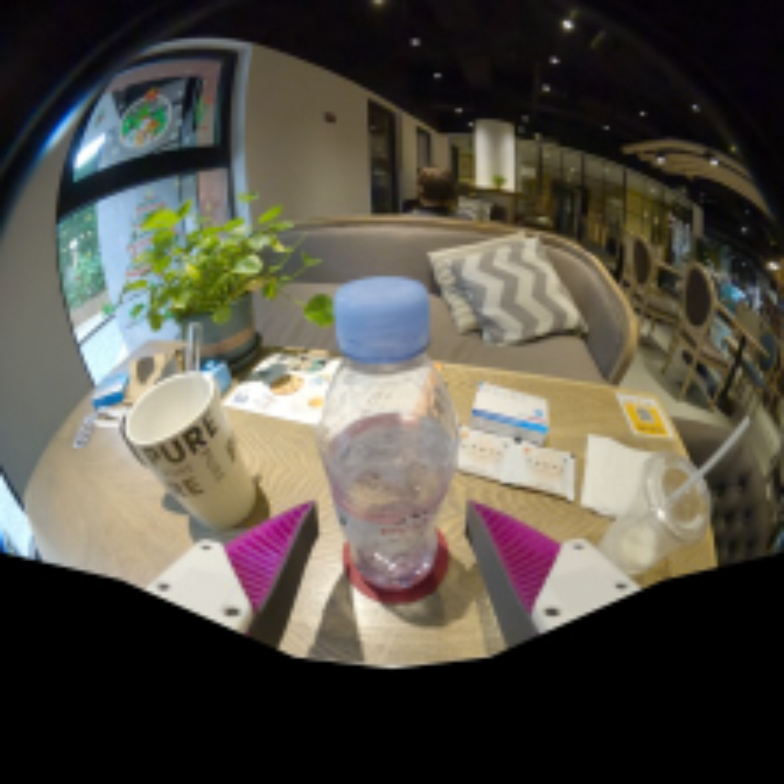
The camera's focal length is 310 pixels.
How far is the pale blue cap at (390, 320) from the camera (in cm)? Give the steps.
Actual span ≈ 2.9 cm
Edges: (337, 320), (428, 320)
Span in the image = 428 - 337 = 91 px
Depth = focal length × actual span / span in the image = 310 × 2.9 / 91 = 9.9 cm
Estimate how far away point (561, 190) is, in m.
4.08
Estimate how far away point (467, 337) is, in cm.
99.6
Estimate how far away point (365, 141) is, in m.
2.47
